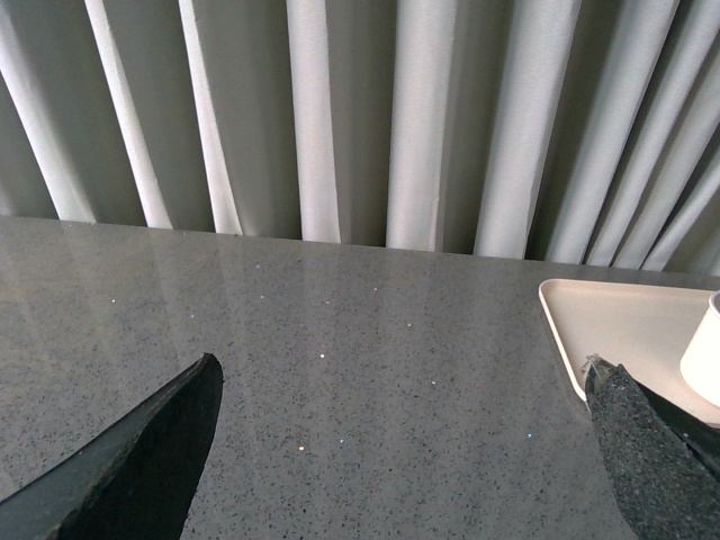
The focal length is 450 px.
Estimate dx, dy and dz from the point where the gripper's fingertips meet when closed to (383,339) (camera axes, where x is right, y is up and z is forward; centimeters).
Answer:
(1.7, -4.7, 38.9)

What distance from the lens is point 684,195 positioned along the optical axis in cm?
57.9

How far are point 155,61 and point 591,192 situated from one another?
590mm

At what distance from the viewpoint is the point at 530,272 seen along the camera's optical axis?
0.626 metres

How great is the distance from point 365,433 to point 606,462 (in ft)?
1.017

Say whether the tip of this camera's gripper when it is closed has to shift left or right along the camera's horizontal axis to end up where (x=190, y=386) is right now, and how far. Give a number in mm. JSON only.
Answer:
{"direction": "left", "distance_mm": 41}

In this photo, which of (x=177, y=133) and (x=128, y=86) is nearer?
(x=128, y=86)

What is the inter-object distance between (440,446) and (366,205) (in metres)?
0.393

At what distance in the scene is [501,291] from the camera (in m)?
0.580

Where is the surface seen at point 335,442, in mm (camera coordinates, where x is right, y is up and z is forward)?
(-19, -138, 373)

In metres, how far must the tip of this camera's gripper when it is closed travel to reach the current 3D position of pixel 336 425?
0.308

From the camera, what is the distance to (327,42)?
1.661 ft

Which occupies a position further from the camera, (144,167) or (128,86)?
(144,167)

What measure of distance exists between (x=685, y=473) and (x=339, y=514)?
0.295 metres

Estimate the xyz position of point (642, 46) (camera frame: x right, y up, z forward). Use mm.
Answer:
(300, 244, 470)

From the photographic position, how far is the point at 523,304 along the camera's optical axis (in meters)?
0.555

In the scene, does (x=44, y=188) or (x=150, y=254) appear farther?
(x=44, y=188)

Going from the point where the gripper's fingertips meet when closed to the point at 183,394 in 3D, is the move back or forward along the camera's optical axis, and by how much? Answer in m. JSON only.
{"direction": "back", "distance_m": 0.019}

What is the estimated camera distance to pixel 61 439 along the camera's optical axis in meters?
0.372

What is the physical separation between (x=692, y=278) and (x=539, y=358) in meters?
0.325

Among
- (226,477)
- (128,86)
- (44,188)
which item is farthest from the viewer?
(44,188)

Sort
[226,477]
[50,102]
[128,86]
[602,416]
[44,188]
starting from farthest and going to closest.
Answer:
[44,188] > [50,102] > [128,86] > [226,477] > [602,416]

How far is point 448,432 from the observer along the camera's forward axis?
38.5cm

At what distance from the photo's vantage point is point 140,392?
417mm

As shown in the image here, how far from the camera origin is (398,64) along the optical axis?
0.529 m

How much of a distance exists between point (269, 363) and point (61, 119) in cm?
49.1

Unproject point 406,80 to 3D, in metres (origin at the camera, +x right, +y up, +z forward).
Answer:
(0.056, 0.233, 0.530)
